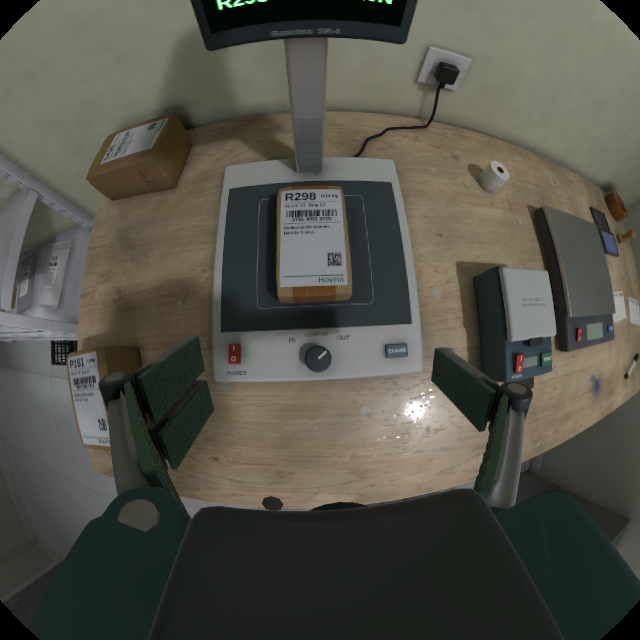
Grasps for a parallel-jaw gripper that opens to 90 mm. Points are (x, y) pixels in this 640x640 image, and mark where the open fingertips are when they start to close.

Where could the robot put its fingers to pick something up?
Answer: [[297, 362], [339, 355]]

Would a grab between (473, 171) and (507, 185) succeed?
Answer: Yes

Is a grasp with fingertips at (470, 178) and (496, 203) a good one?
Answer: No

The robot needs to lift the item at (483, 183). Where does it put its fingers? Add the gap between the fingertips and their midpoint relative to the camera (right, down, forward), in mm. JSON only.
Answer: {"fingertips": [[479, 166], [503, 191]], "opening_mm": 65, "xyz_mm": [323, -266, 355]}

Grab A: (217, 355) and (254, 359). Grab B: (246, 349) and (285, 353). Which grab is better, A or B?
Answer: A

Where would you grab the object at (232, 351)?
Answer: [[221, 353], [250, 353]]

